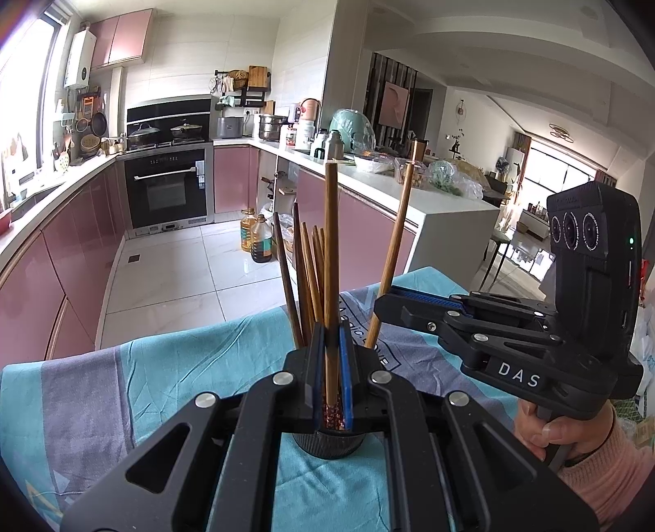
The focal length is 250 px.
The 3D distance between point (123, 268) and point (342, 156) comes to 1.73 metres.
The 3D distance between point (483, 100) and point (325, 479) comes to 5.83 metres.
The 3D distance between point (292, 384) and point (427, 400) comes to 0.04 metres.
With point (325, 479) set to zero depth, point (342, 156) sits at 1.09 metres.
The picture puts point (292, 384) at a depth of 0.07 metres.
Of the two, point (427, 400) and point (140, 295), the one nearest the camera is point (427, 400).
